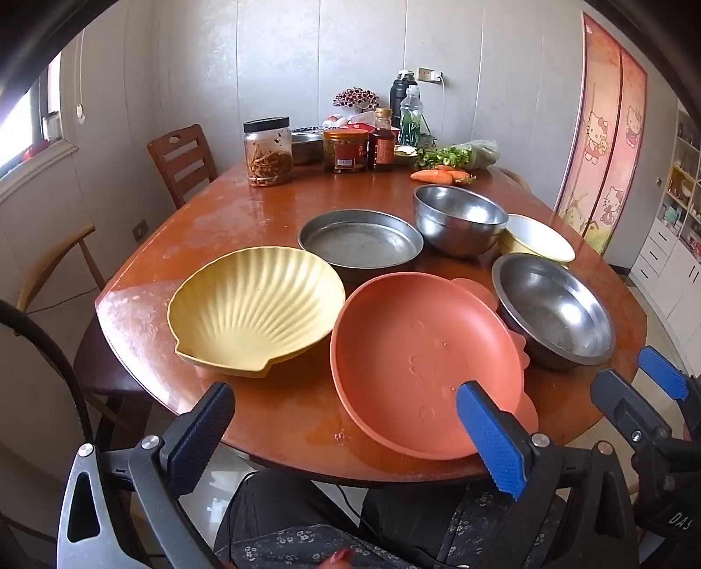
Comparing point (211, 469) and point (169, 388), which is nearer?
point (169, 388)

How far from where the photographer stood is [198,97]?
2.930ft

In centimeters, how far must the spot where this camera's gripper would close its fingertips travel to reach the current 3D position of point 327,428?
5.4

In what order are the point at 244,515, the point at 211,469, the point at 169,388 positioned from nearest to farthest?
1. the point at 169,388
2. the point at 244,515
3. the point at 211,469

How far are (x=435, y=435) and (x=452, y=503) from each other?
0.771 feet

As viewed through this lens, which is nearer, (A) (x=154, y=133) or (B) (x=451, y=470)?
(B) (x=451, y=470)

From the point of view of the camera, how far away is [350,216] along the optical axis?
1.124 feet

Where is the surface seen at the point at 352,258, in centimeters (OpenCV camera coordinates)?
(0.6, -5.3, 29.4)

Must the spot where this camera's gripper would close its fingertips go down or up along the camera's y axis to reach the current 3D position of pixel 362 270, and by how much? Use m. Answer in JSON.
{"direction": "up", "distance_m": 0.067}

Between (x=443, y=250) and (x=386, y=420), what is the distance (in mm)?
207

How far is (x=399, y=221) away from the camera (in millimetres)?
323

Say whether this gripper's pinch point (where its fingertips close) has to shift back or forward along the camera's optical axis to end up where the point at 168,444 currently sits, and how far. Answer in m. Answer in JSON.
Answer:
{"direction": "back", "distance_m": 0.068}

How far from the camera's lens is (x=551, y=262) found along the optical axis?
23.1 cm

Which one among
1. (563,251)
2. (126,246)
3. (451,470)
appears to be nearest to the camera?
(451,470)

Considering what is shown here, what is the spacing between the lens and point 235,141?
1105 mm

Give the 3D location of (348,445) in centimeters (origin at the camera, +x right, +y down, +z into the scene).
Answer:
(0.1, 8.7, 15.1)

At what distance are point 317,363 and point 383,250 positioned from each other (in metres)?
0.166

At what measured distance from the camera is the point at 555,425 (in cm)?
14.8

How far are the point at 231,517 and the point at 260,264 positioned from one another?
396mm

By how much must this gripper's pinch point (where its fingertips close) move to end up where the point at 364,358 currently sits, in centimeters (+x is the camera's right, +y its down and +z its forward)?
(1.2, 0.2, 5.7)

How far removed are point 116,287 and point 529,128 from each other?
181.6 cm

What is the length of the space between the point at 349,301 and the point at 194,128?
55.39 inches

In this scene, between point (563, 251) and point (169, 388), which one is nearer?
point (169, 388)

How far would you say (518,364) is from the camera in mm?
159

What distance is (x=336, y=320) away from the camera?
18.6cm

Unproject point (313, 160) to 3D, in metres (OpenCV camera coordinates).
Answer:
(-0.087, -0.366, 0.604)

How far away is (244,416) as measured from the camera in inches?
6.40
